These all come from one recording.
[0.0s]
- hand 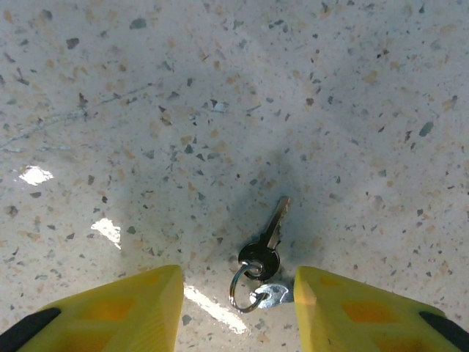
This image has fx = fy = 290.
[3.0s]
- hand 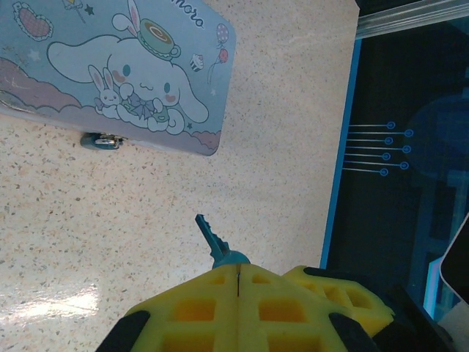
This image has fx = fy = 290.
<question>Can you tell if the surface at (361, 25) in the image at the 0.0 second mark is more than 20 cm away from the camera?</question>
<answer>no</answer>
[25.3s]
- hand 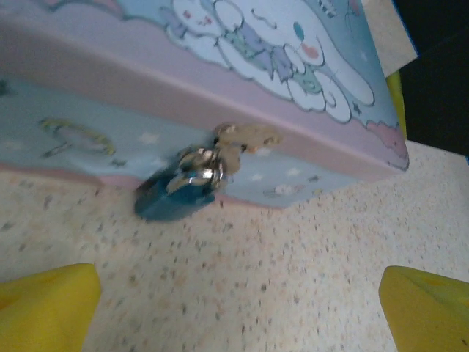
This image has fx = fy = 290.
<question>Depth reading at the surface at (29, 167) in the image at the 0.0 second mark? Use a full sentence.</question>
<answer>The distance between the camera and the surface at (29, 167) in the image at the 0.0 second mark comes out to 8.4 cm.</answer>
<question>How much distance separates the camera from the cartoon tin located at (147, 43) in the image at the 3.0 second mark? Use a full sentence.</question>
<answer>The range from the camera to the cartoon tin located at (147, 43) in the image at the 3.0 second mark is 20.9 cm.</answer>
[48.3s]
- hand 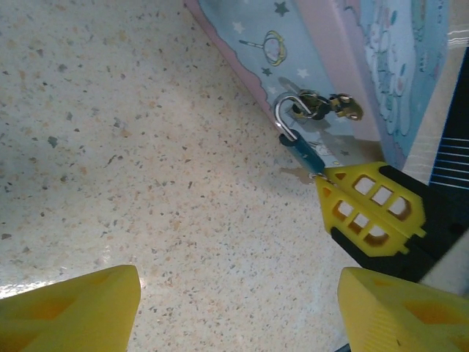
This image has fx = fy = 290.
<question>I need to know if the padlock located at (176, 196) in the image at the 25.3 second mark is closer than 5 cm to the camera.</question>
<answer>no</answer>
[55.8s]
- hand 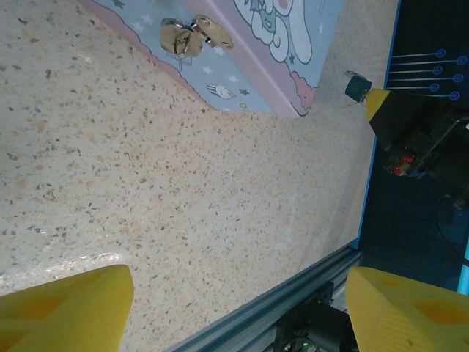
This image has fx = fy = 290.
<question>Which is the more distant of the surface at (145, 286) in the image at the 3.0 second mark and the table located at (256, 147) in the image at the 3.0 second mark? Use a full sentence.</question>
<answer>Of the surface at (145, 286) in the image at the 3.0 second mark and the table located at (256, 147) in the image at the 3.0 second mark, the more remote from the camera is the table located at (256, 147) in the image at the 3.0 second mark.</answer>
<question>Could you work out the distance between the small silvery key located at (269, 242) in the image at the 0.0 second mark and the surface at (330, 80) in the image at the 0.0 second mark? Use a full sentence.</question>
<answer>The surface at (330, 80) in the image at the 0.0 second mark lies at a distance from the small silvery key located at (269, 242) in the image at the 0.0 second mark of about 5.5 cm.</answer>
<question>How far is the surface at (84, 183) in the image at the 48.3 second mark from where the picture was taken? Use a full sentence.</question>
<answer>The distance between the camera and the surface at (84, 183) in the image at the 48.3 second mark comes out to 12.4 cm.</answer>
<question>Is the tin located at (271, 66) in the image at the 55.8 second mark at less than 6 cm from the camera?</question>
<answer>no</answer>
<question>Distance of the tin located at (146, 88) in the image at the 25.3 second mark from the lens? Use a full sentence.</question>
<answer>The tin located at (146, 88) in the image at the 25.3 second mark appears at a camera distance of 6.1 cm.</answer>
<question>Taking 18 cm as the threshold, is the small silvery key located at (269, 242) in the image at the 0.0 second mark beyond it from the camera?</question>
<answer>no</answer>
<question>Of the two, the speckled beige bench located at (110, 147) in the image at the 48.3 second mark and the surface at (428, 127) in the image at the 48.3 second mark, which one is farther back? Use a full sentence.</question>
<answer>Of the two, the speckled beige bench located at (110, 147) in the image at the 48.3 second mark and the surface at (428, 127) in the image at the 48.3 second mark, the farther is the surface at (428, 127) in the image at the 48.3 second mark.</answer>
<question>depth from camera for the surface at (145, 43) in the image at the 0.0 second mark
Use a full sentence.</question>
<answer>In camera coordinates, the surface at (145, 43) in the image at the 0.0 second mark has a depth of 8.0 cm.</answer>
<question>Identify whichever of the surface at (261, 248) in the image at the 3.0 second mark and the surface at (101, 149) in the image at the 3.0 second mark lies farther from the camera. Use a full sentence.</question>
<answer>Given the surface at (261, 248) in the image at the 3.0 second mark and the surface at (101, 149) in the image at the 3.0 second mark, the farther one from the lens is the surface at (261, 248) in the image at the 3.0 second mark.</answer>
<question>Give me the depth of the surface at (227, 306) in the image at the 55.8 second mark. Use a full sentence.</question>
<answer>The surface at (227, 306) in the image at the 55.8 second mark appears at a camera distance of 28.1 cm.</answer>
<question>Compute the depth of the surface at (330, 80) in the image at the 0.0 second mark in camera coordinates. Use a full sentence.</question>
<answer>In camera coordinates, the surface at (330, 80) in the image at the 0.0 second mark has a depth of 8.7 cm.</answer>
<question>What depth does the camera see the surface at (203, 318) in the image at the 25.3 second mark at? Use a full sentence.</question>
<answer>The surface at (203, 318) in the image at the 25.3 second mark is at a depth of 12.3 cm.</answer>
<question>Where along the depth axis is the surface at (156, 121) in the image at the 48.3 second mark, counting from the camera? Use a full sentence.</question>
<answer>Seen from the camera, the surface at (156, 121) in the image at the 48.3 second mark lies at a depth of 14.3 cm.</answer>
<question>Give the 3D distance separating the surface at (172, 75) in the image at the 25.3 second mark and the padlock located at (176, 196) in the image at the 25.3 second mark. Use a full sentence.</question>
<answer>The distance from the surface at (172, 75) in the image at the 25.3 second mark to the padlock located at (176, 196) in the image at the 25.3 second mark is 5.2 cm.</answer>
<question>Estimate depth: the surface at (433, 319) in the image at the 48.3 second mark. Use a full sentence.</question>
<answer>From the lens, the surface at (433, 319) in the image at the 48.3 second mark is about 7.0 cm away.</answer>
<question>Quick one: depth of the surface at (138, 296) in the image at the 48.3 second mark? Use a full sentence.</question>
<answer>The camera sees the surface at (138, 296) in the image at the 48.3 second mark at a depth of 9.5 cm.</answer>
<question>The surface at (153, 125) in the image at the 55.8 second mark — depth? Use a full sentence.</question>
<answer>From the lens, the surface at (153, 125) in the image at the 55.8 second mark is about 18.3 cm away.</answer>
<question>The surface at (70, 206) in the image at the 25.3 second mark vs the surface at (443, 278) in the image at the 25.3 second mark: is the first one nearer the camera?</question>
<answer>no</answer>
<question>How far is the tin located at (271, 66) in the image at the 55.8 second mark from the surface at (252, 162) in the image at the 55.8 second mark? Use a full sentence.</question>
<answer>The 3D distance between the tin located at (271, 66) in the image at the 55.8 second mark and the surface at (252, 162) in the image at the 55.8 second mark comes to 13.9 cm.</answer>
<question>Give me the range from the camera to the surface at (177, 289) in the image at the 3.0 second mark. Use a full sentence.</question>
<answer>The distance between the camera and the surface at (177, 289) in the image at the 3.0 second mark comes out to 7.3 cm.</answer>
